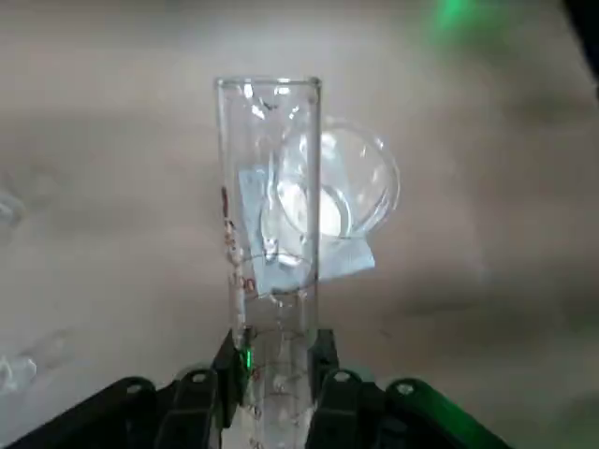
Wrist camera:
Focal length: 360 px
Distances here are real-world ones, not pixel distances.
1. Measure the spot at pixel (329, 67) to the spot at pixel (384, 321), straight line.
401 mm
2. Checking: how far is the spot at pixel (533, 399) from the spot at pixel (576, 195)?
343 mm
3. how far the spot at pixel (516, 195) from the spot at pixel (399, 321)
293 mm
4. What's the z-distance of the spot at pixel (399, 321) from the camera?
495 mm
